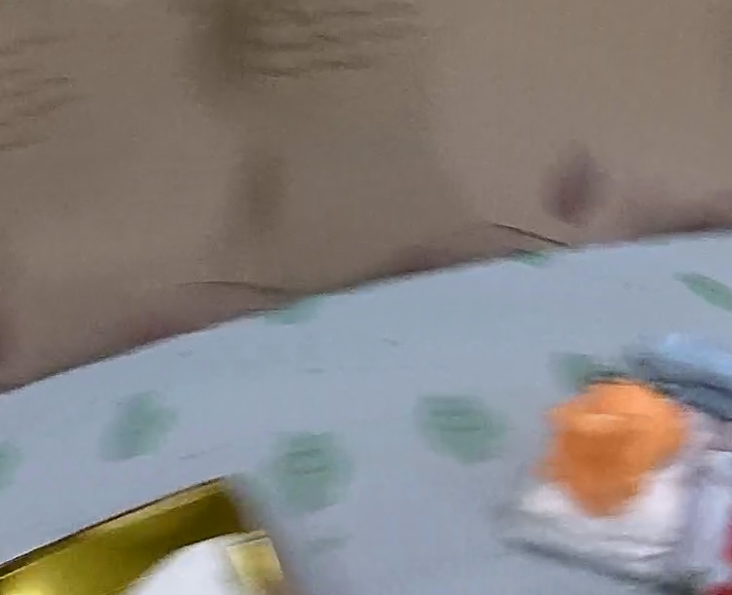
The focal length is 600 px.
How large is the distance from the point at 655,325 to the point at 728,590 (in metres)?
0.243

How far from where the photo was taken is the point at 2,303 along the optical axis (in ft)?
1.346

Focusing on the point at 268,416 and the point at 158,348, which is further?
the point at 158,348

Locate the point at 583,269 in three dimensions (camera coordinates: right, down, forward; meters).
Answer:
(0.184, -0.031, 0.491)

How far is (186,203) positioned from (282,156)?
7.6cm

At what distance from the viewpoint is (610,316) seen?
1.405 ft

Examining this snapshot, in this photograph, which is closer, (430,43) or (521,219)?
(430,43)

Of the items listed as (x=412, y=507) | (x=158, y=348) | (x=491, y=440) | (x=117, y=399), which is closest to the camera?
(x=412, y=507)

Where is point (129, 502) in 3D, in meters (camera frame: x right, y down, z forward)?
(-0.140, 0.115, 0.318)

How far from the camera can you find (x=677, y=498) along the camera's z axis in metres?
0.245

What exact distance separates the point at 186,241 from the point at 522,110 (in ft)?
0.892

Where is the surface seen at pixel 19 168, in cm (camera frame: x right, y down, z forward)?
(-23.4, -10.5, 36.4)

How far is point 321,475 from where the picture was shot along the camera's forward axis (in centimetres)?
31.9

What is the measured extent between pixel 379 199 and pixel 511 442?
0.700ft

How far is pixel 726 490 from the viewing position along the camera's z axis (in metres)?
0.241

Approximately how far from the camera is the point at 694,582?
215 mm

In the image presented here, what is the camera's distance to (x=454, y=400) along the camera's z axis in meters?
0.363

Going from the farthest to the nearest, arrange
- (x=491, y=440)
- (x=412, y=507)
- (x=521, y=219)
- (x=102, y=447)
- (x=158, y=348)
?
(x=521, y=219) > (x=158, y=348) > (x=102, y=447) > (x=491, y=440) > (x=412, y=507)

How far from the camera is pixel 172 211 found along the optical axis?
41.9cm

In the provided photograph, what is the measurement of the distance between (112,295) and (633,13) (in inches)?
18.38

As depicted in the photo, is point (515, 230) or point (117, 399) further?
point (515, 230)

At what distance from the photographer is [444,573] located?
9.95 inches

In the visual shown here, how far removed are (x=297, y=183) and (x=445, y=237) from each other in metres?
0.130
